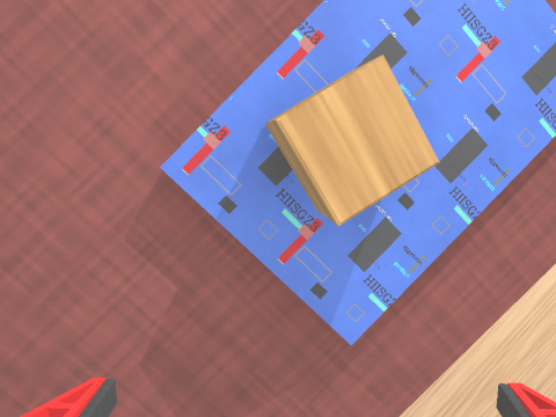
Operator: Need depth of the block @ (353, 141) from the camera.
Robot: 20.5 cm
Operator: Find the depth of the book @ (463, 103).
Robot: 26.3 cm
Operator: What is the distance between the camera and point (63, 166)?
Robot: 26.9 cm
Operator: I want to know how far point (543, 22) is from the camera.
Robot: 26.1 cm
